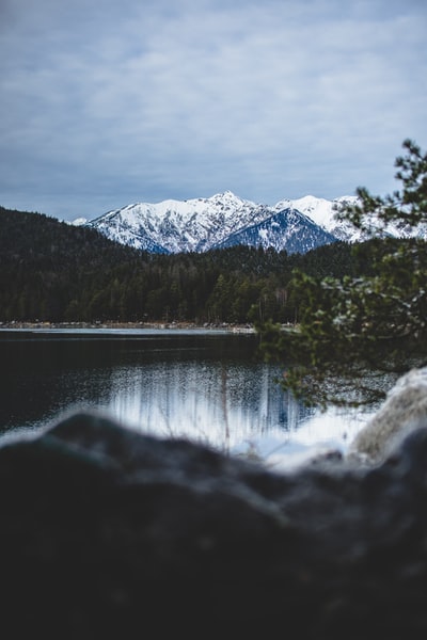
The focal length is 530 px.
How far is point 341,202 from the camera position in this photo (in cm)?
1156

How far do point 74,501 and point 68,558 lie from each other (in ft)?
1.04

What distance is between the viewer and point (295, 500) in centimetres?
342

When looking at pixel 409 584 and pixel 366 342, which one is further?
pixel 366 342

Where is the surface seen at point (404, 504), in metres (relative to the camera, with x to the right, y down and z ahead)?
(1.19, 1.15, 3.30)

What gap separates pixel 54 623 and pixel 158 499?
804 mm

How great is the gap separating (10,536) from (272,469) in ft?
6.57

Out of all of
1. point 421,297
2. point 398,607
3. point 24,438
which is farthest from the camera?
point 421,297

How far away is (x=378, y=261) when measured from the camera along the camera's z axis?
10500 millimetres

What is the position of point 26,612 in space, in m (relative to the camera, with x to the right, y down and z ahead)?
(-0.99, 1.55, 2.80)

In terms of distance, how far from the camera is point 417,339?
420 inches

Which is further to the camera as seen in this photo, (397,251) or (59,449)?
(397,251)

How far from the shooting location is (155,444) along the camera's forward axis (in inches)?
150

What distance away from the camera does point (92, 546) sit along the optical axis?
292cm

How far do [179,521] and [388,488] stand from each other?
4.67ft

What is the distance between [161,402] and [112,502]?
27.8 meters

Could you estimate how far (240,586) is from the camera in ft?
9.45

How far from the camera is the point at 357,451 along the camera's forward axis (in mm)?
7797

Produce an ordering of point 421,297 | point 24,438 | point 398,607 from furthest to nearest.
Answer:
1. point 421,297
2. point 24,438
3. point 398,607

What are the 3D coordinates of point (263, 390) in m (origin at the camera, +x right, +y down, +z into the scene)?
(3.17, 4.54, 33.88)

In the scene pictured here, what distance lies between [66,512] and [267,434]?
1800cm

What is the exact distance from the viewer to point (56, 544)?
9.62 feet

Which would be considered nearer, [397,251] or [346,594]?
[346,594]
